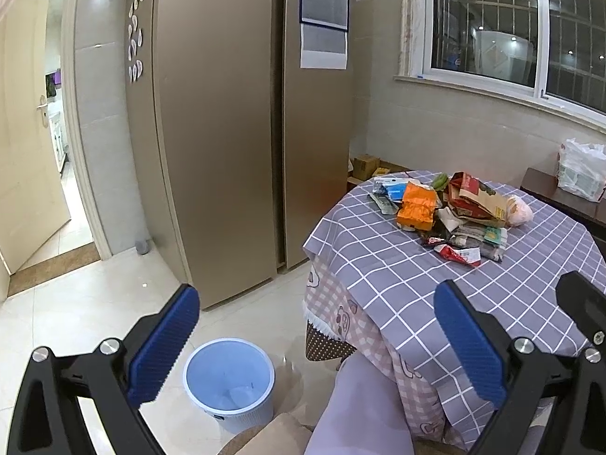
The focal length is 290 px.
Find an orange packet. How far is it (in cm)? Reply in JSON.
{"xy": [416, 206], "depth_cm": 43.2}
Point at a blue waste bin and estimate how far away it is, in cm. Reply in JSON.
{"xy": [229, 382], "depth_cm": 77.2}
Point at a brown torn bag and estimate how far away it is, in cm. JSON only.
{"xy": [476, 198], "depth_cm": 39.7}
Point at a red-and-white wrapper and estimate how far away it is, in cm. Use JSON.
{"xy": [458, 254], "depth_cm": 37.3}
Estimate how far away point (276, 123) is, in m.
1.080
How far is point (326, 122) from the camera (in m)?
1.243
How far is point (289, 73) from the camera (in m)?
1.002
